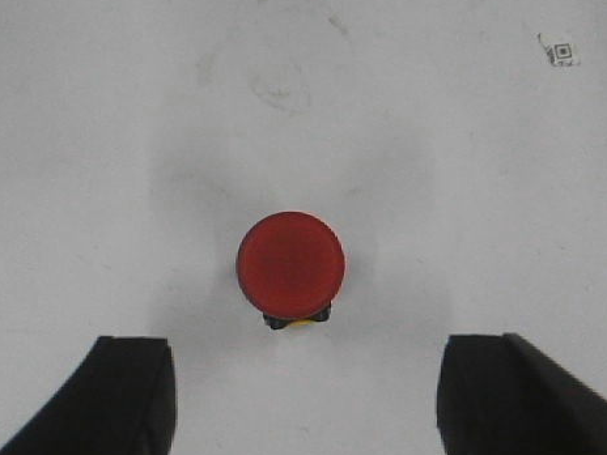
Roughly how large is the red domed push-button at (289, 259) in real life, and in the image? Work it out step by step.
Actual span ≈ 3.9 cm
Endpoints: (281, 212), (300, 319)
Span in pixels = √((300 − 281)² + (319 − 212)²) = 109 px
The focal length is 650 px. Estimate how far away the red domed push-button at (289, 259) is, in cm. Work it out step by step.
Distance from the camera = focal length × actual span ÷ span in pixels = 650 × 3.9 ÷ 109 = 23.3 cm
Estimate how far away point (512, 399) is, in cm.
9.8
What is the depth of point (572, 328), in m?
0.307
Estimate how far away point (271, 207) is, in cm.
31.1
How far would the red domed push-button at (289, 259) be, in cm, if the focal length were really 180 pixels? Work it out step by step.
Distance from the camera = focal length × actual span ÷ span in pixels = 180 × 3.9 ÷ 109 = 6.4 cm
